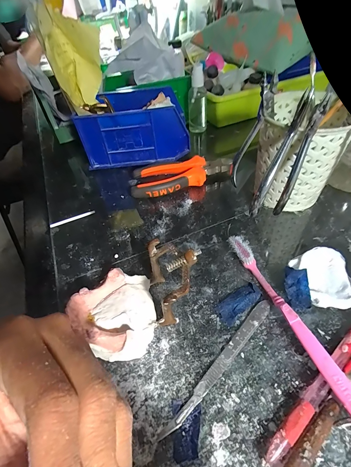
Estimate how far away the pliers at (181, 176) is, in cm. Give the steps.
Edges: (130, 186), (232, 163)
Physical size across the line of sight ≈ 15.5 cm
Apparent size = √((232 - 130)² + (186 - 163)²) = 105 px
Focal length ≈ 250 px
Depth = focal length × physical size / apparent size = 250 × 15.5 / 105 = 36.9 cm
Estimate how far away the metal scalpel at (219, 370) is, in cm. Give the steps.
Edges: (267, 301), (160, 440)
Physical size across the line of sight ≈ 14.2 cm
Apparent size = √((267 - 160)² + (440 - 301)²) = 175 px
Depth = focal length × physical size / apparent size = 250 × 14.2 / 175 = 20.3 cm
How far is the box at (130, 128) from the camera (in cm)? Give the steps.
Edges: (78, 136), (185, 121)
Physical size across the line of sight ≈ 18.0 cm
Apparent size = √((185 - 78)² + (136 - 121)²) = 108 px
Depth = focal length × physical size / apparent size = 250 × 18.0 / 108 = 41.7 cm
